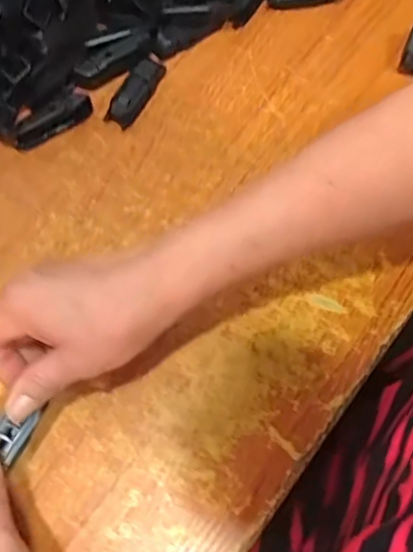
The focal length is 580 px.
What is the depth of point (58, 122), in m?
0.442
